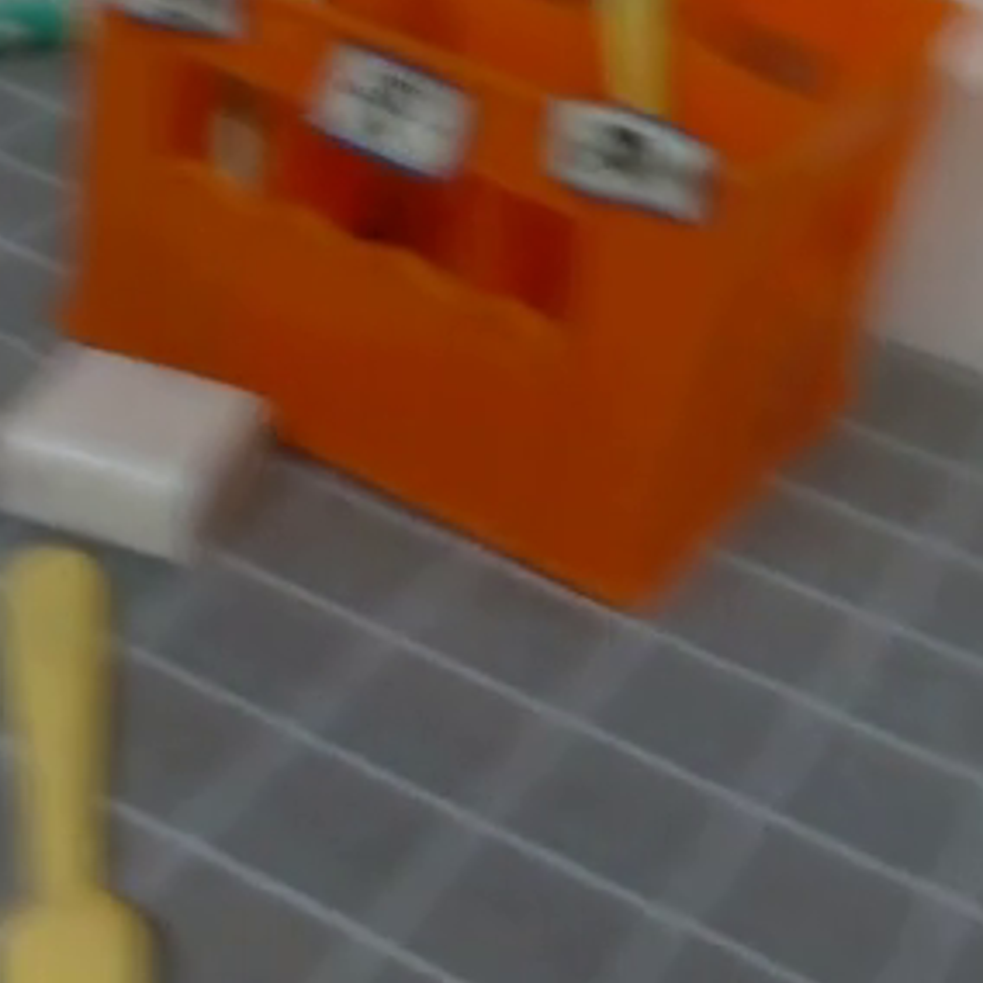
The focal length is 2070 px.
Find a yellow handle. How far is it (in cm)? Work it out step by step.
Location: (50, 628)
Edges: (12, 721), (105, 721)
Size in the image = 105 - 12 = 93 px
Physical size ≈ 2.0 cm
Depth = focal length · physical size / size in the image = 2070 · 2.0 / 93 = 44.5 cm
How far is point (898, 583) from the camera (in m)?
0.543
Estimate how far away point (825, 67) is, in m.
0.563
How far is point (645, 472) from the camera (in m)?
0.489
